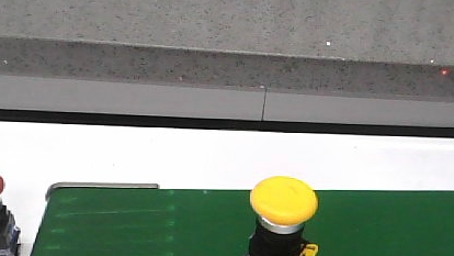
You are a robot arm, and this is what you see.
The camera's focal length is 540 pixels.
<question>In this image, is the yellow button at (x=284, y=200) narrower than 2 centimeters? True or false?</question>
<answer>false</answer>
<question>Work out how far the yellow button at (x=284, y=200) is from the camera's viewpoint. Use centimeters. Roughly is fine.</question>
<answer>Estimated at 30 centimeters.</answer>
